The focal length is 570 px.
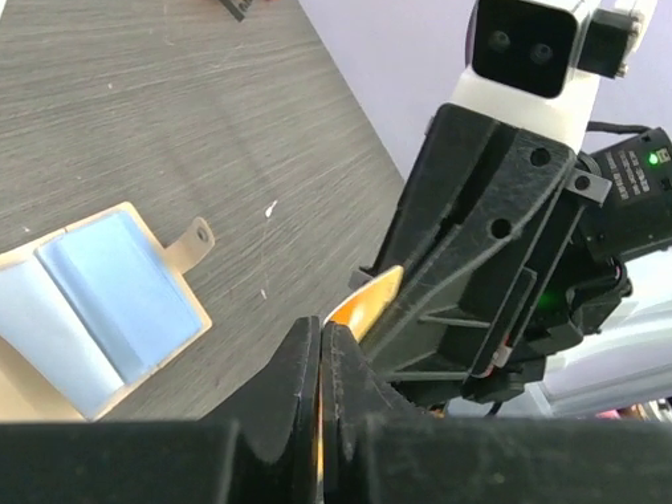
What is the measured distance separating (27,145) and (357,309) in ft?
0.896

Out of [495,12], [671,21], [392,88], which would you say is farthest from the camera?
[392,88]

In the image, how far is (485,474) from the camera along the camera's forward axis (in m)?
0.032

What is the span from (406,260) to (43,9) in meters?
0.352

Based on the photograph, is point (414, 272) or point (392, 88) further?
point (392, 88)

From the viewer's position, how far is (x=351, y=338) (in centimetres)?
12.9

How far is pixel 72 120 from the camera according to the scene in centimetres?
38.4

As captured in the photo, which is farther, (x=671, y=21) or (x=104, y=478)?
(x=671, y=21)

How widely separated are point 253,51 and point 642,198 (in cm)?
43.5

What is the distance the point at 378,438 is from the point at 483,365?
0.215 metres

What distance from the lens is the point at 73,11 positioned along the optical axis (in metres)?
0.426

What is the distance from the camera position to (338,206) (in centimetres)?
60.3

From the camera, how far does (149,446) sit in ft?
0.108

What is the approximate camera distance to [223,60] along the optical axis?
1.799ft

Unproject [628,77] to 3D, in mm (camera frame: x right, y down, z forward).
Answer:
(324, -193, 638)

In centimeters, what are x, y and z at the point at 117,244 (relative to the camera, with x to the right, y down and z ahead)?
(-13.8, -0.5, 36.0)

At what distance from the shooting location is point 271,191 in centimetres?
52.3

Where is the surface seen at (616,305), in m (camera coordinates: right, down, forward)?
(0.170, 0.033, 0.347)

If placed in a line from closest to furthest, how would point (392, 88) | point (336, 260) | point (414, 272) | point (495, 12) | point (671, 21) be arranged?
1. point (414, 272)
2. point (495, 12)
3. point (336, 260)
4. point (671, 21)
5. point (392, 88)

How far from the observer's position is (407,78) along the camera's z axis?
2.419 ft

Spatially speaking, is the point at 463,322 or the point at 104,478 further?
the point at 463,322

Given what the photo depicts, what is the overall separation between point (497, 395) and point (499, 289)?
0.260m

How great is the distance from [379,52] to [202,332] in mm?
489
